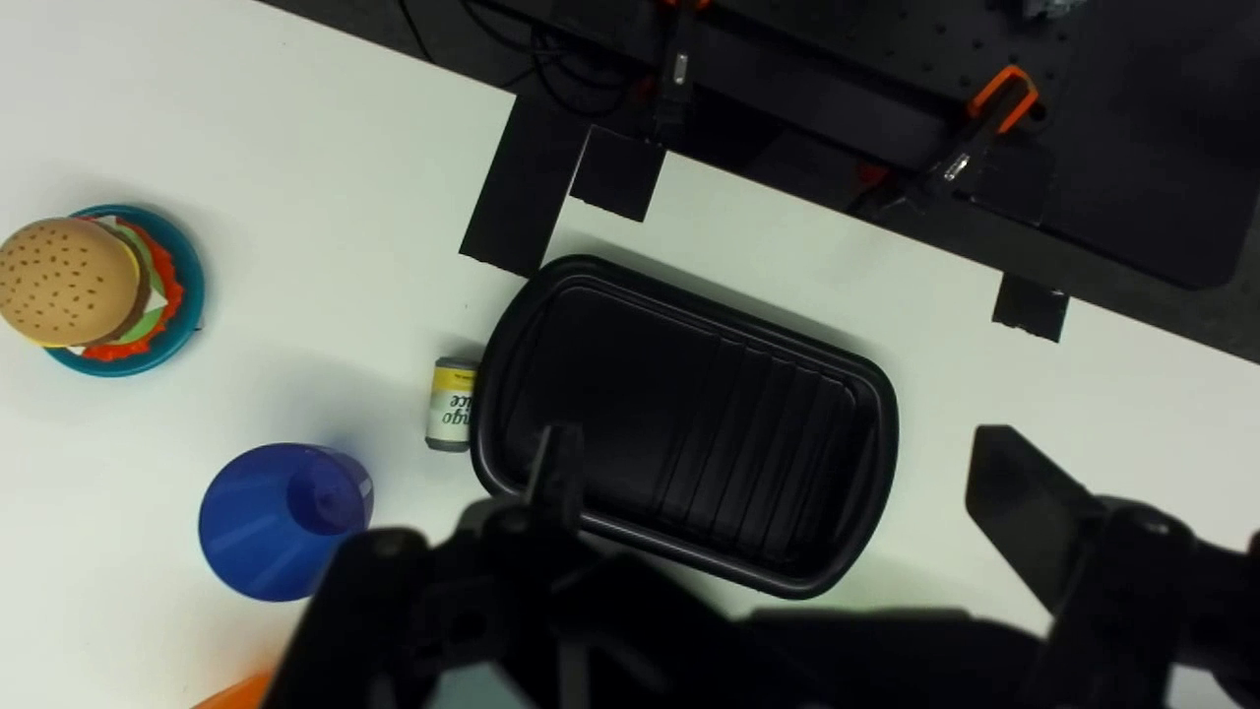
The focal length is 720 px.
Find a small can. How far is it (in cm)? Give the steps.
Pixel: (453, 404)
Edge pixels: (445, 451), (456, 356)
Size in the image = sqrt((456 - 445)^2 + (451 - 356)^2) = 96 px
Actual size: about 5.7 cm
Distance from the camera = focal length * actual size / size in the image = 720 * 5.7 / 96 = 42.8 cm
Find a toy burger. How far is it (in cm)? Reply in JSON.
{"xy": [74, 284], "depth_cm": 36.8}
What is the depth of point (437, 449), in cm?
43.4
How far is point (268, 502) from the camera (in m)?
0.426
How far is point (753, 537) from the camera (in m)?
0.463
